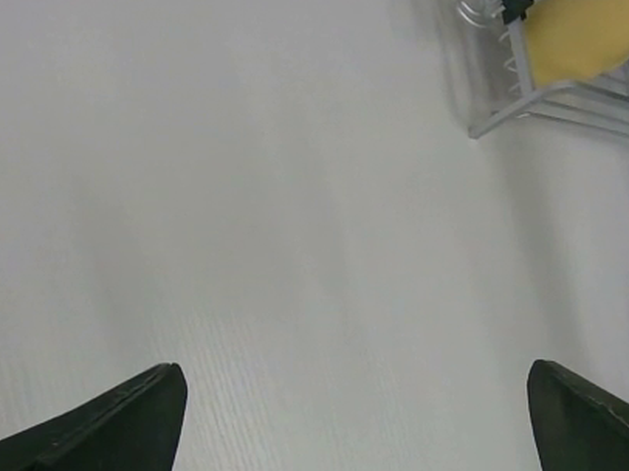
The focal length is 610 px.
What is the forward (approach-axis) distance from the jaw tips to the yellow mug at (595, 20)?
Estimated 15.0 in.
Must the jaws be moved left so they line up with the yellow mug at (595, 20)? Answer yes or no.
No
